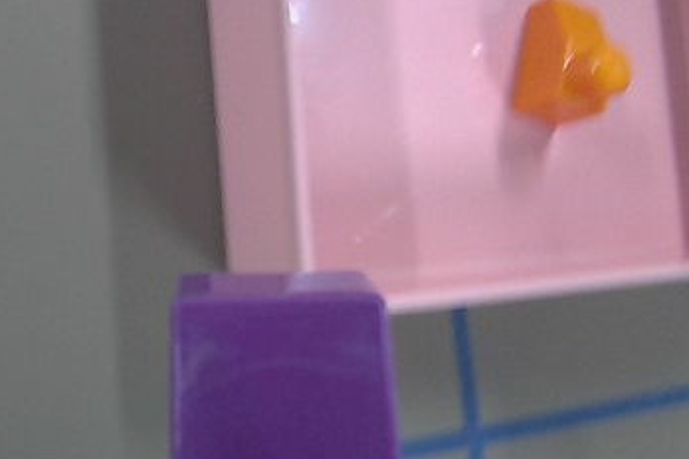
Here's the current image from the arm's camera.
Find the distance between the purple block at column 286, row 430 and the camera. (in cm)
The purple block at column 286, row 430 sits 12.1 cm from the camera.
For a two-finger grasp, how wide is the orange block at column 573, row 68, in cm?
From the image, the width of the orange block at column 573, row 68 is estimated at 5.5 cm.
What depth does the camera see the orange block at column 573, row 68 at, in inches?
Seen from the camera, the orange block at column 573, row 68 lies at a depth of 18.3 in.
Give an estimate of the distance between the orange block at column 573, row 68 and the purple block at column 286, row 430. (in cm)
As the crow flies, the orange block at column 573, row 68 to the purple block at column 286, row 430 is 39.8 cm.
